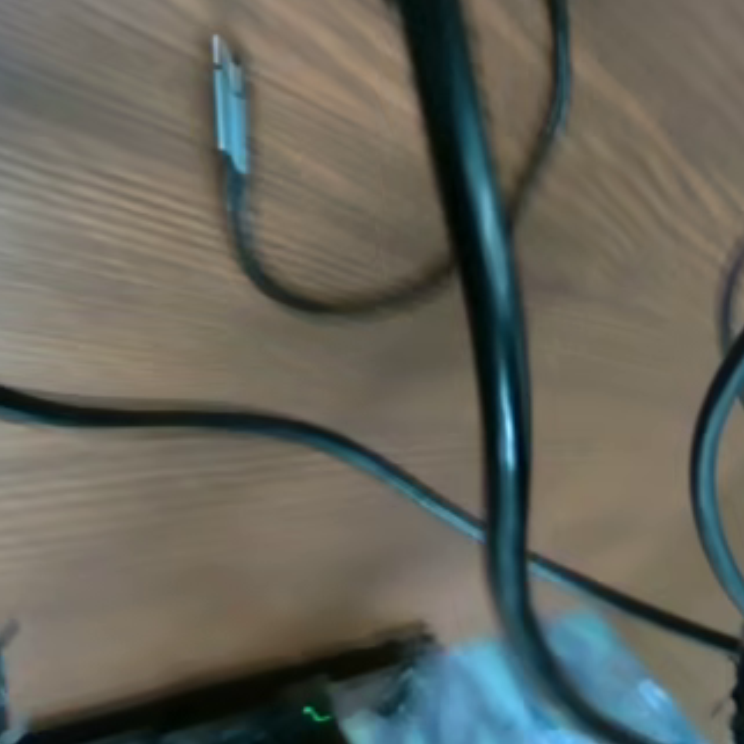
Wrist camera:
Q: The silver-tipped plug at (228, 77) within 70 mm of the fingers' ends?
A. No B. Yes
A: A
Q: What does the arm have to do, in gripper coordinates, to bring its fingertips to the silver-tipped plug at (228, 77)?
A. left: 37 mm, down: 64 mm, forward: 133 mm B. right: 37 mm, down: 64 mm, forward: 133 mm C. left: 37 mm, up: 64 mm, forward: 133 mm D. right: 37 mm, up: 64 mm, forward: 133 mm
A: C
